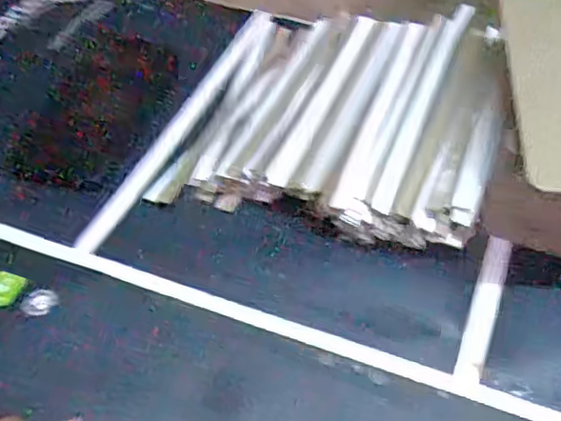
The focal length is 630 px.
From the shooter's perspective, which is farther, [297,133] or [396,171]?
[297,133]

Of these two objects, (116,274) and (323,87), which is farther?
(323,87)

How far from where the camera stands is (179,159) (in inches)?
20.28

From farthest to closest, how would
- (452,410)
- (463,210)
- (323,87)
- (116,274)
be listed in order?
(323,87)
(116,274)
(463,210)
(452,410)

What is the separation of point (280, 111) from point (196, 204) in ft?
0.337

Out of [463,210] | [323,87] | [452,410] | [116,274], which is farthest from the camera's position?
[323,87]

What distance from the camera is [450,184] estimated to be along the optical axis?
0.436 m

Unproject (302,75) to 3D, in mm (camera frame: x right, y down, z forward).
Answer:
(19, -118, 549)

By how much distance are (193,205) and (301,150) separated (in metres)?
0.093

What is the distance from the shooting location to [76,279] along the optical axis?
45.5 centimetres

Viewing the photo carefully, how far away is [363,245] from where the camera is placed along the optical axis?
1.503ft

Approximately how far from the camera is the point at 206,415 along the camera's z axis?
0.413 meters

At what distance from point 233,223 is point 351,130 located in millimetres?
116

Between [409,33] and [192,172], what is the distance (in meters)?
0.223

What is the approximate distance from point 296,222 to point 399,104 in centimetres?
12.4

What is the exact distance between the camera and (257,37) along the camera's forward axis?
612mm

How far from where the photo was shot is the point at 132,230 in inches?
19.22

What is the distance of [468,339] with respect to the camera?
0.414 m

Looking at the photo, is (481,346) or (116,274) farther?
(116,274)

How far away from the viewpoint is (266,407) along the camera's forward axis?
0.411m

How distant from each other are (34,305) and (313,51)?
31.3cm

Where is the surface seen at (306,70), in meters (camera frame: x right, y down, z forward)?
(0.023, -0.124, 0.554)

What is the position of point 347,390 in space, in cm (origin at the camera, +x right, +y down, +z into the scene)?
(4.3, 11.5, 40.2)
